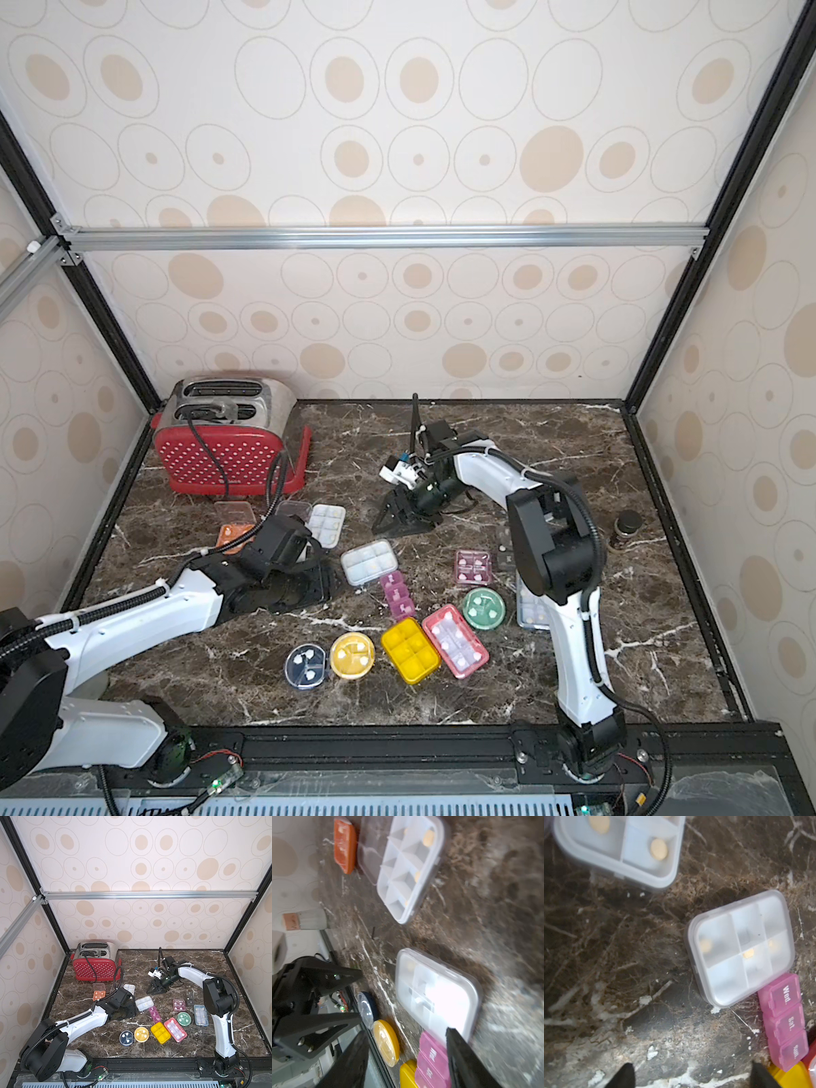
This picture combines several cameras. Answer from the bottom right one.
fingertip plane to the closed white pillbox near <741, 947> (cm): 7
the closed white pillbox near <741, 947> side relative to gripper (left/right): right
